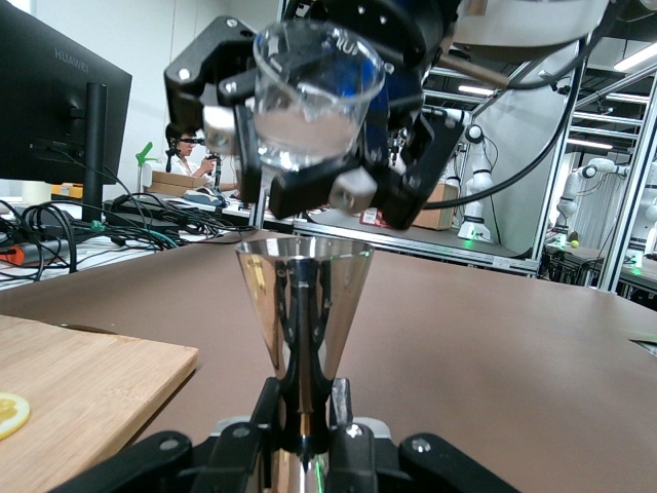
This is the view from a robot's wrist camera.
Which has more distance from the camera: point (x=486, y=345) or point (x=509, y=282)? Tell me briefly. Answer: Seen from the camera, of point (x=509, y=282) and point (x=486, y=345) the further one is point (x=509, y=282).
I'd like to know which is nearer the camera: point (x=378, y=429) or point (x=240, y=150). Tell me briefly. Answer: Out of point (x=378, y=429) and point (x=240, y=150), closest to the camera is point (x=378, y=429).
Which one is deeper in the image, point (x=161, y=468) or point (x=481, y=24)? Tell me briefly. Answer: Of the two, point (x=481, y=24) and point (x=161, y=468), the farther is point (x=481, y=24).
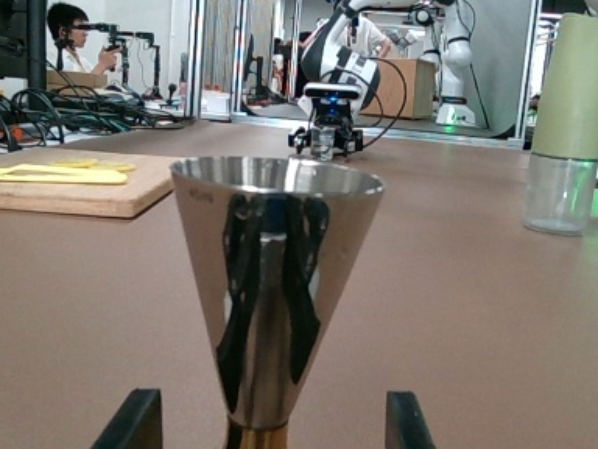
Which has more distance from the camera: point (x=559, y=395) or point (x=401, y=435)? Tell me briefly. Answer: Seen from the camera, of point (x=401, y=435) and point (x=559, y=395) the further one is point (x=559, y=395).
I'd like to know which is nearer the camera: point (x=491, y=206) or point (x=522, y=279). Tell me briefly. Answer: Out of point (x=491, y=206) and point (x=522, y=279), closest to the camera is point (x=522, y=279).
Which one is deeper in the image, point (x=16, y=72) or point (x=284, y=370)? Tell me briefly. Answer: Of the two, point (x=284, y=370) and point (x=16, y=72), the farther is point (x=16, y=72).
